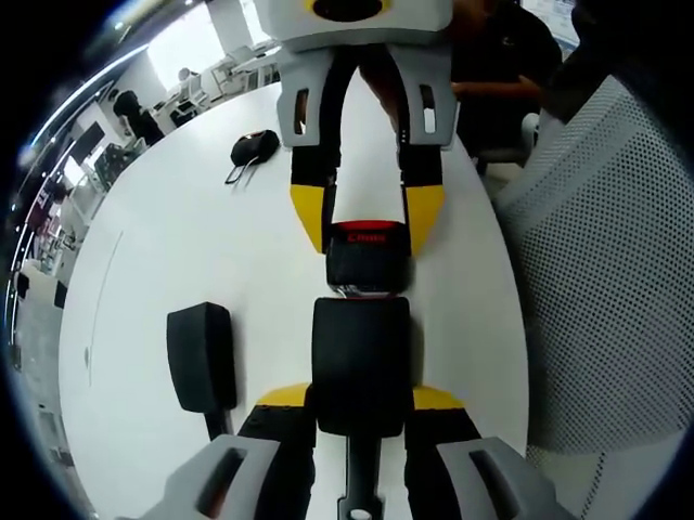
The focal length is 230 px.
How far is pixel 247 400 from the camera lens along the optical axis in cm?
12.9

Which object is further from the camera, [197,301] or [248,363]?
[197,301]

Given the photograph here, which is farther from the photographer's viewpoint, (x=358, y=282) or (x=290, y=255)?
(x=290, y=255)

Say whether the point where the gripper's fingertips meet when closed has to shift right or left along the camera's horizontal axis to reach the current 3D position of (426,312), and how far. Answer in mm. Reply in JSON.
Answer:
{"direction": "right", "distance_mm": 40}

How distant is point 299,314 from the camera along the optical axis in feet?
0.492

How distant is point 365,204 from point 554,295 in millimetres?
168

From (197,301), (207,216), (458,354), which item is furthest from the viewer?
(207,216)

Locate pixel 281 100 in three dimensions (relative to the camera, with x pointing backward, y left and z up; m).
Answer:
(-0.097, 0.043, 0.099)

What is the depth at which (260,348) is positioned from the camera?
14.3cm

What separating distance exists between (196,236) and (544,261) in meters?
0.318

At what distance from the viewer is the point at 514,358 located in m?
0.121

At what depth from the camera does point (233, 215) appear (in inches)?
7.78

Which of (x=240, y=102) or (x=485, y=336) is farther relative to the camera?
(x=240, y=102)

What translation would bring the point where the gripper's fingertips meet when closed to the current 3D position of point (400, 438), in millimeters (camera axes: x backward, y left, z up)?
(4, -22, -39)

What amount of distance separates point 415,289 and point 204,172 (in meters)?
0.311

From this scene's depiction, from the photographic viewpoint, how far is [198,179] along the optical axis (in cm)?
24.1

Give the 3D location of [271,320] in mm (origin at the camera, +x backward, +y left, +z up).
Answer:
(-150, 60, -31)

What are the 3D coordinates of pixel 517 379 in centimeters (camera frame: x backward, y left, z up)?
(-11.4, -10.6, -6.9)

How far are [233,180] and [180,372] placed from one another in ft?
0.685

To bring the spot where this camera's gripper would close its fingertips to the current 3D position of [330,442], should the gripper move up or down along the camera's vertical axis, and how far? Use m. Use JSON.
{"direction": "down", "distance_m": 0.044}

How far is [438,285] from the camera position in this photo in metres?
0.148

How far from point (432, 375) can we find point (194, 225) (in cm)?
26.3

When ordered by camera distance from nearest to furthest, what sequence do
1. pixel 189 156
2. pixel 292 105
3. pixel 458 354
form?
1. pixel 292 105
2. pixel 458 354
3. pixel 189 156

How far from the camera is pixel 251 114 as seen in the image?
0.310 m

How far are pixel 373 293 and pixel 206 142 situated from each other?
1.335ft

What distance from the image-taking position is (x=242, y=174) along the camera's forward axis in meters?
0.224

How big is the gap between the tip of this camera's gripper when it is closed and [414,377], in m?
0.032
